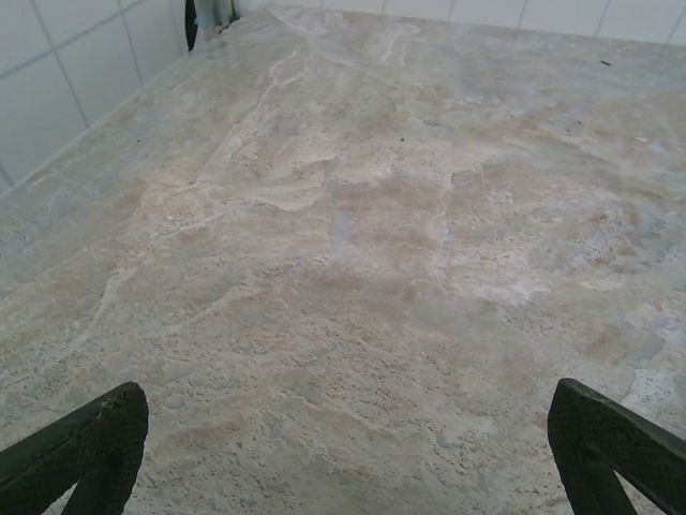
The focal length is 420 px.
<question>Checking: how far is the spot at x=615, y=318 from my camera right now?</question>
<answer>The depth is 6.8 inches.</answer>
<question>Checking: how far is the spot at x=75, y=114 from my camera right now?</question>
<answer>The depth is 13.0 inches.</answer>
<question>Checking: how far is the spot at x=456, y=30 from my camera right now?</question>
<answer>The depth is 16.6 inches.</answer>
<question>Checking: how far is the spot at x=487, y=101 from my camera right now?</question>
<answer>The depth is 12.2 inches.</answer>
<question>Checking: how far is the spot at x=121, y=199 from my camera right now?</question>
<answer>The depth is 8.7 inches.</answer>
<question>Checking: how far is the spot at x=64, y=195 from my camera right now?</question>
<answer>The depth is 8.7 inches.</answer>
